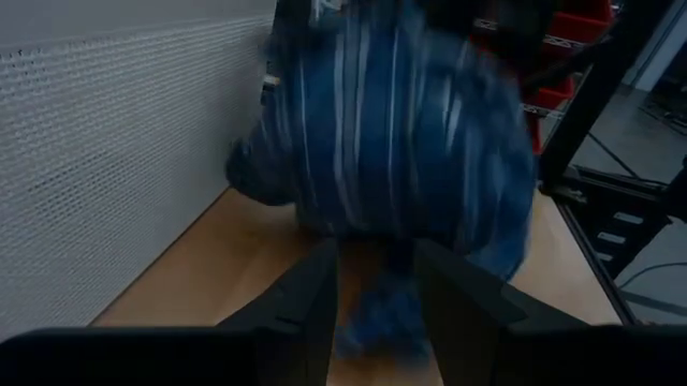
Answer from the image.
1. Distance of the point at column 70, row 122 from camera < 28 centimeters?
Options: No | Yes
Yes
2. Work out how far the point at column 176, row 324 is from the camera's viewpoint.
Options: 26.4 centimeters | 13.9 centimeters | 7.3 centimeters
26.4 centimeters
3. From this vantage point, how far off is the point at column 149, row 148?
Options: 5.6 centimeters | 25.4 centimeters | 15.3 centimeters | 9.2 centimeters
25.4 centimeters
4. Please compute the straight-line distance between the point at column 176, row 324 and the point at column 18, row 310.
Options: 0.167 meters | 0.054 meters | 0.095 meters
0.095 meters
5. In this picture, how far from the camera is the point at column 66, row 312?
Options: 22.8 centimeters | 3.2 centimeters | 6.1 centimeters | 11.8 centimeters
22.8 centimeters
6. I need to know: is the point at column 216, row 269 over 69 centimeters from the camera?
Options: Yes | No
No
